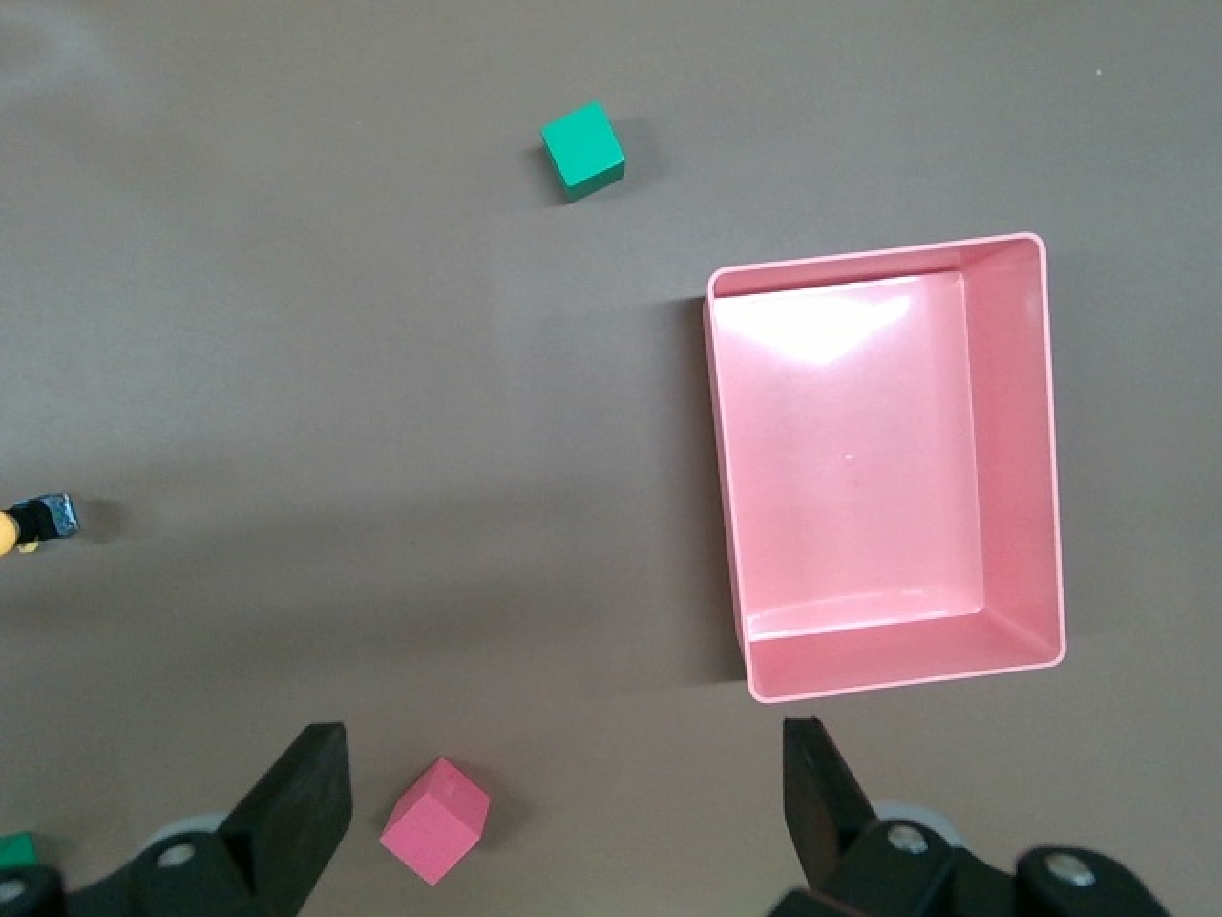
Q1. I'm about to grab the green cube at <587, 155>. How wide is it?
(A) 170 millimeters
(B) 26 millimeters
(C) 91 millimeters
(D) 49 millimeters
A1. D

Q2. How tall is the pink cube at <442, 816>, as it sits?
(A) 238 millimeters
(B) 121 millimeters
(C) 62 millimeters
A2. C

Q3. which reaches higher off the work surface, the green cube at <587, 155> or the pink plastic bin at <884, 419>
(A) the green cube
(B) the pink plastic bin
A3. B

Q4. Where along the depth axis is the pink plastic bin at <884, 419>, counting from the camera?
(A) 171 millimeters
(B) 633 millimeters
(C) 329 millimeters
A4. B

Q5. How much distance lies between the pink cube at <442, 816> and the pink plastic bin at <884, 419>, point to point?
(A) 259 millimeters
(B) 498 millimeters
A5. B

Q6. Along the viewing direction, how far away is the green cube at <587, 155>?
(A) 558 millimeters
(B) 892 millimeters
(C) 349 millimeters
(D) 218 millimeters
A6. A

